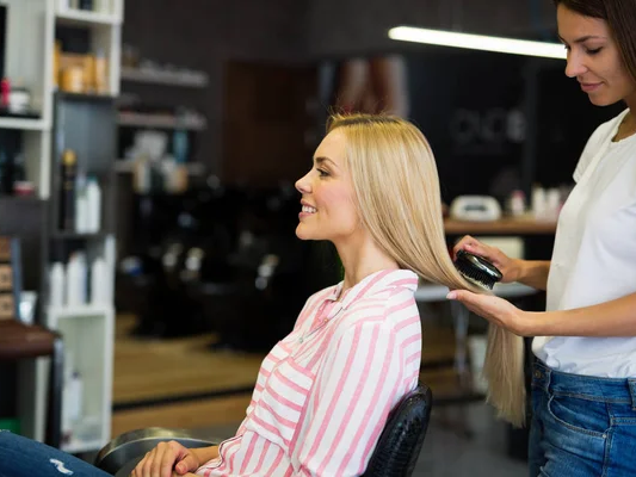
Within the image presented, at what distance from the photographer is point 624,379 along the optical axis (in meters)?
1.35

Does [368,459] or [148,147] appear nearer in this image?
[368,459]

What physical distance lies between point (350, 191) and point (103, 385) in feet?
7.83

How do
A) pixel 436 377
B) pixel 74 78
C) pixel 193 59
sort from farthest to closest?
pixel 193 59, pixel 436 377, pixel 74 78

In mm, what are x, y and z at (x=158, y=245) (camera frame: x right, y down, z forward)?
(-1304, 54, 7176)

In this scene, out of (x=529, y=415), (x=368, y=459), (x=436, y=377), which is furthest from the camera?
(x=436, y=377)

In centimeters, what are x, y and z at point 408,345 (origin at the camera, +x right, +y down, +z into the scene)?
(14, 16, 134)

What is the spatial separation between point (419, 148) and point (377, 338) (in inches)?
12.9

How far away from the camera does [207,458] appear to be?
1.61m

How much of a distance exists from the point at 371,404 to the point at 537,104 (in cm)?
608

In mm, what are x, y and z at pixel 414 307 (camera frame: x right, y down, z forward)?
(155, 110, 1404)

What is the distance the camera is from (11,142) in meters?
3.40

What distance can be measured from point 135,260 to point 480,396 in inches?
133

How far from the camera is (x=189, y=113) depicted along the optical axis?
8.09 m

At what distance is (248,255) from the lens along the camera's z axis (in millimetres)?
6187

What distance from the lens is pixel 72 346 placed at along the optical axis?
11.9 feet

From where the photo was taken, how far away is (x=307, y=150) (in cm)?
901

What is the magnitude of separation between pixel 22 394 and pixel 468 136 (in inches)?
198

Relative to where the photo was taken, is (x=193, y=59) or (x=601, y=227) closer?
(x=601, y=227)

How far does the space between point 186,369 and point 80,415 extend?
190 centimetres

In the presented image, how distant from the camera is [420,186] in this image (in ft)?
4.60

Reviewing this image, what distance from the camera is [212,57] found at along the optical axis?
27.4 feet

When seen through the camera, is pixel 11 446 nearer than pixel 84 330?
Yes
